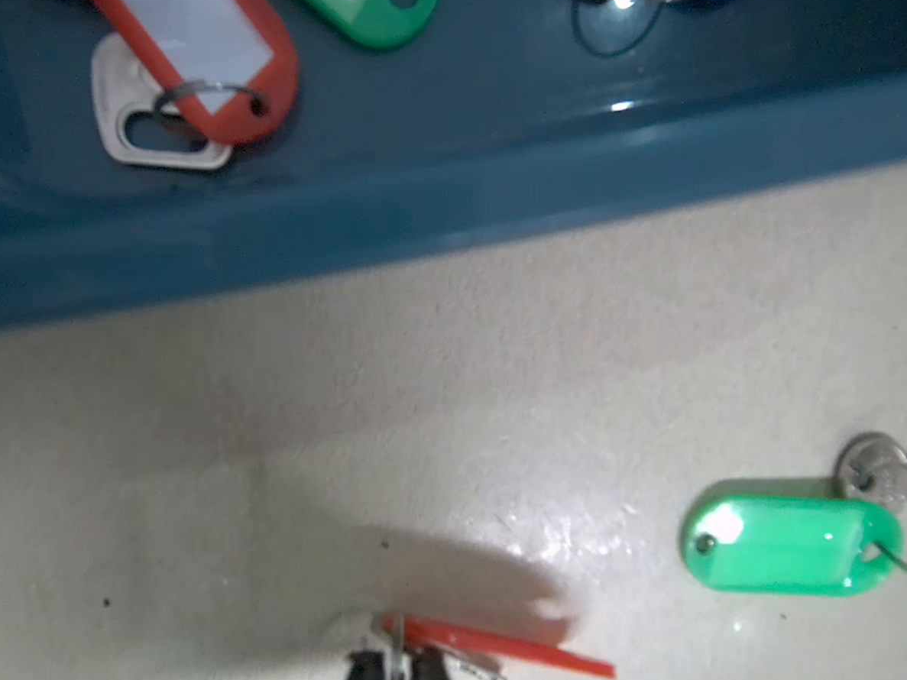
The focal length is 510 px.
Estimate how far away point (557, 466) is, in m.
0.108
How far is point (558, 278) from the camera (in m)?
0.101
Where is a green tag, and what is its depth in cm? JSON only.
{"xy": [788, 545], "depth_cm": 11.1}
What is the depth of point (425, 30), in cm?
8.9
